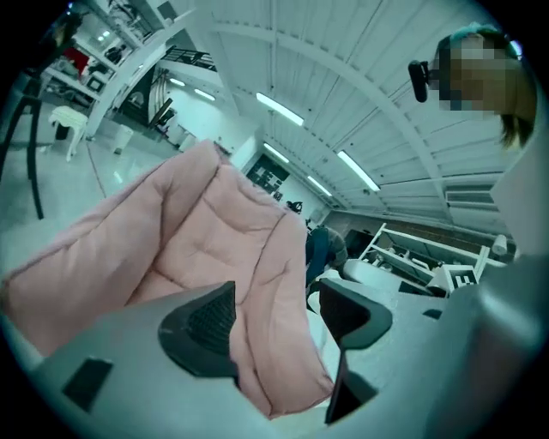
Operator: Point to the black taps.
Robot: no black taps in view
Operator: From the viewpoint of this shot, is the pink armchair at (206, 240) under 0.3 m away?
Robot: no
